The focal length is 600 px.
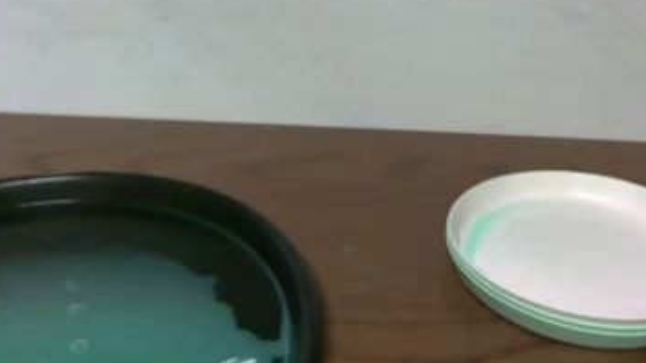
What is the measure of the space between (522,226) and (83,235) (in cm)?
32.3

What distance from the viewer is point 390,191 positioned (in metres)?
0.504

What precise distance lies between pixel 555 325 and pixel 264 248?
19.6 centimetres

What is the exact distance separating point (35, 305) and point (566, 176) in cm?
38.9

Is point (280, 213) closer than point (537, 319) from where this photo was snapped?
No

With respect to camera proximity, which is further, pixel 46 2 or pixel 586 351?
pixel 46 2

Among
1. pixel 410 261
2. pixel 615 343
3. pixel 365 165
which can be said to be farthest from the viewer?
pixel 365 165

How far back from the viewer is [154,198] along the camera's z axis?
47.2 centimetres

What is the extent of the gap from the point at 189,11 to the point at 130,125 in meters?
0.131

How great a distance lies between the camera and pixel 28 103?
0.649 m

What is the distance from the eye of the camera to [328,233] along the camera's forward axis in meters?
0.447

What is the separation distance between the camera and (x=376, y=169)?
0.538 metres

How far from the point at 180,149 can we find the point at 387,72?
0.212m

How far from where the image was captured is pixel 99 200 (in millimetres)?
478

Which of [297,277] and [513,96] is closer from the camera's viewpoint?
[297,277]

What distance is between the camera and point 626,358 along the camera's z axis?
324 millimetres

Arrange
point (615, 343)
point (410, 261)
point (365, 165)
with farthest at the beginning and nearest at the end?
point (365, 165)
point (410, 261)
point (615, 343)

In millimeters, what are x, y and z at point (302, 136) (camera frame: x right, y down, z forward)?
(-18, -44, 604)

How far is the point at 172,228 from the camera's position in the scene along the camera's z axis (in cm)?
45.1

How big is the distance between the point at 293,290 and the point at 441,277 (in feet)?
0.338

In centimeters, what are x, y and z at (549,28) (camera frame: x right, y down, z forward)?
(21.5, -14.5, 55.0)

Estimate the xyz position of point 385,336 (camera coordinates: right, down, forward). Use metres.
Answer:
(0.038, 0.092, 0.348)

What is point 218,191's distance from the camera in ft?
1.524
